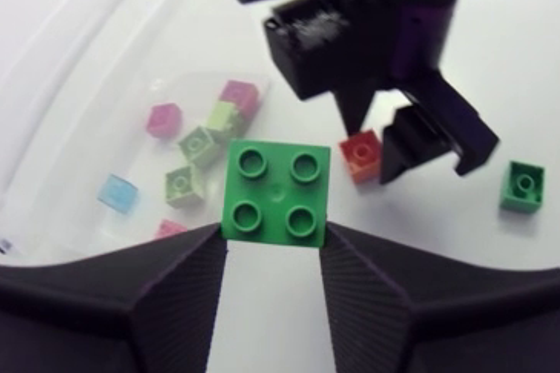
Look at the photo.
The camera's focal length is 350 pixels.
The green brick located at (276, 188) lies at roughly 10 cm from the camera.
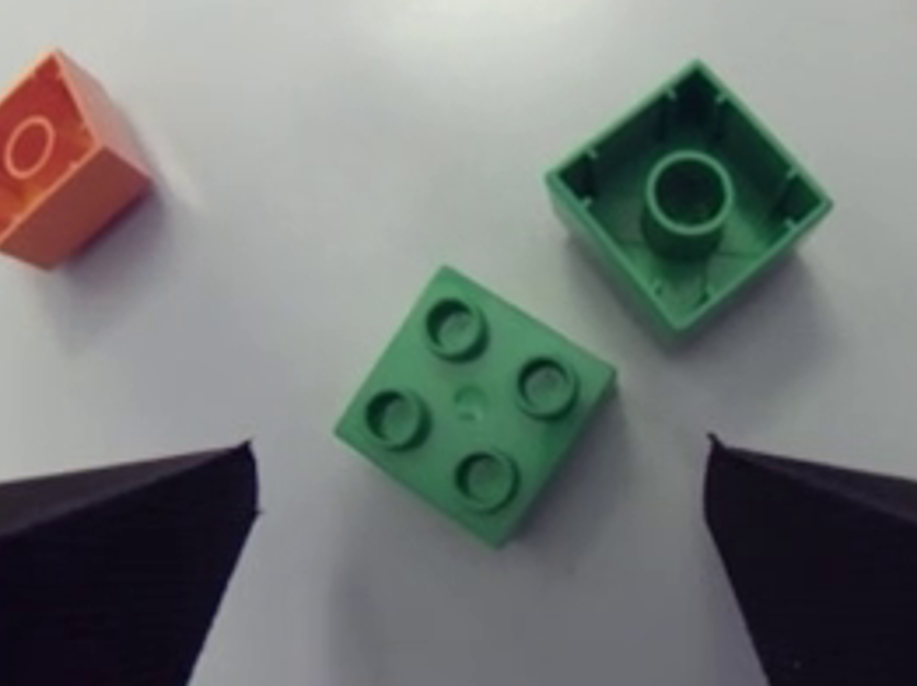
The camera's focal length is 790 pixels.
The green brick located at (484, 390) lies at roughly 12 cm from the camera.
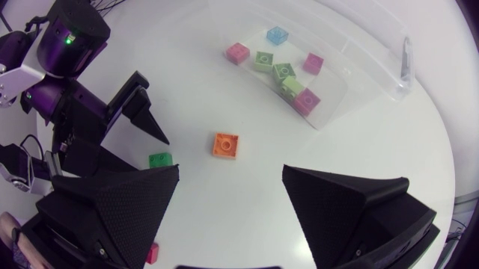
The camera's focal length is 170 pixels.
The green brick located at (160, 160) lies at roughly 23 cm from the camera.
